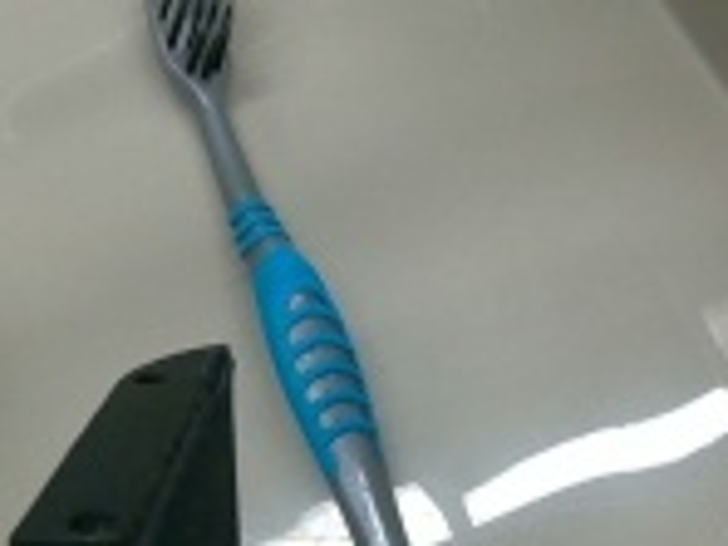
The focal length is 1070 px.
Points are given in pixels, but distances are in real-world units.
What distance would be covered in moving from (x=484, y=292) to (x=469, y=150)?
2.8 cm

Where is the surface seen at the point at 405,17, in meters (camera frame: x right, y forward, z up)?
(0.008, 0.205, 0.048)

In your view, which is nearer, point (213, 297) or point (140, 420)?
point (140, 420)

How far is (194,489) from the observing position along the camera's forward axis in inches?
3.21

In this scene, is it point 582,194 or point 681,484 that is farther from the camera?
point 582,194

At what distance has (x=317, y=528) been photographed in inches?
6.54

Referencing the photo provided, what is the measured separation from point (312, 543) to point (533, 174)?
0.075 meters

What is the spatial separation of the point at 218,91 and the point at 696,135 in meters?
0.086

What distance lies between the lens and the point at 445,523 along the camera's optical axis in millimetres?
165

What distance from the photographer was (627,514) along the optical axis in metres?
0.163

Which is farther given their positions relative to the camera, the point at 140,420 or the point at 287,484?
the point at 287,484

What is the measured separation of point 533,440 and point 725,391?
32 mm

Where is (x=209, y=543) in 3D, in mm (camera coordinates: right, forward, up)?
(-12, 85, -22)

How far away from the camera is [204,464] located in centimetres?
8.4

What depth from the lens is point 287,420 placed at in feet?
0.571

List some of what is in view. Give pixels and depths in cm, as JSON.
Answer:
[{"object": "toothbrush", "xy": [332, 400], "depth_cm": 16.2}]

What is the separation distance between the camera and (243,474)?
17.1cm

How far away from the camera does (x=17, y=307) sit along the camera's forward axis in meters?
0.187
